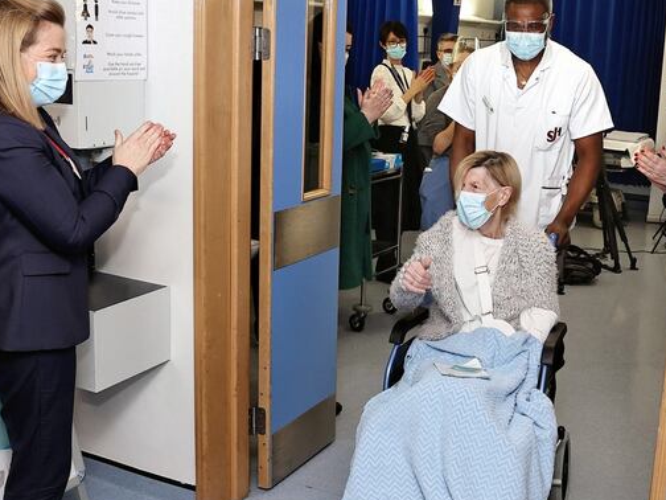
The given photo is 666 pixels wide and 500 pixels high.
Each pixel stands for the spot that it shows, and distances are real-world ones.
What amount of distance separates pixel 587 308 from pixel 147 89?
3.54m

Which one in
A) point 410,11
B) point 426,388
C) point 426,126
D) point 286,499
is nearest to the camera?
point 426,388

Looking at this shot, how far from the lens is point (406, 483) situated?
2.57 meters

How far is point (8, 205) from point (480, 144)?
1827mm

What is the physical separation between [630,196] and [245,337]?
291 inches

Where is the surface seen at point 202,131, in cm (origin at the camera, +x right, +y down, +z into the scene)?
(-39, -35, 281)

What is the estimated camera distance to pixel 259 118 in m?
3.15

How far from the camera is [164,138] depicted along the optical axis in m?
2.47

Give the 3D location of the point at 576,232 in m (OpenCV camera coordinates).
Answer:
(2.02, -0.15, 7.88)

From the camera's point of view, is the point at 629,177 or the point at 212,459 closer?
the point at 212,459

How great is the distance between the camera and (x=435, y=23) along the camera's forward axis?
30.7 ft

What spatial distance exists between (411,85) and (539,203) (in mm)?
3240

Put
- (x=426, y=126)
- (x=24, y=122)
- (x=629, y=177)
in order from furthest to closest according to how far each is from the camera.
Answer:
(x=629, y=177), (x=426, y=126), (x=24, y=122)

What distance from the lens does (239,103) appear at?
289cm

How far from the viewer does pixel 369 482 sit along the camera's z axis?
8.47 feet

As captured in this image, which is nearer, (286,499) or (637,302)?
(286,499)

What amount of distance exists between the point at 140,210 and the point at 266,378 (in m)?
0.68

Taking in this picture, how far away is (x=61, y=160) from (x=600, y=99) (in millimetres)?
1866

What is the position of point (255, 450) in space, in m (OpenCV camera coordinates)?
(-0.28, 0.74, 3.50)

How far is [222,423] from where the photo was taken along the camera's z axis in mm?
3079

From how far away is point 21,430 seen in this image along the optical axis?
2.37 m

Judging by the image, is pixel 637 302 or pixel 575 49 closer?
pixel 637 302

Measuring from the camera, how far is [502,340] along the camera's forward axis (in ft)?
9.17
